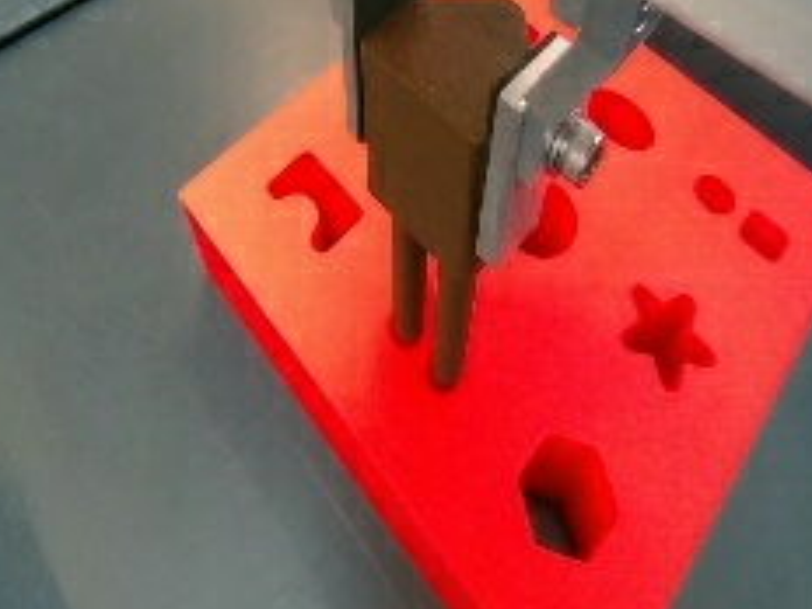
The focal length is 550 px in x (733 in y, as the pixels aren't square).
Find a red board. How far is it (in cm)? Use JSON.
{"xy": [624, 372], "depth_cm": 21.8}
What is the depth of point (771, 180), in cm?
26.4
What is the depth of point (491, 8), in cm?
13.9
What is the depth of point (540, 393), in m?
0.213
